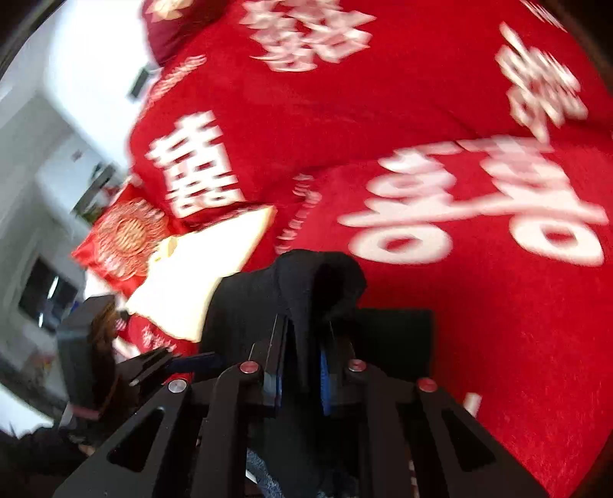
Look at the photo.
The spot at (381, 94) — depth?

Depth: 30.0 cm.

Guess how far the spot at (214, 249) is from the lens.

55.8 cm.

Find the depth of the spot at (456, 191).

Roughly 25.3 cm from the viewpoint.

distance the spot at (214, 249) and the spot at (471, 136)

About 60.4 cm, straight-line.

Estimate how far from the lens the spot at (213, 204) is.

The depth is 65.5 cm.

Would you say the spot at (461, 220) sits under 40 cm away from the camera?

yes

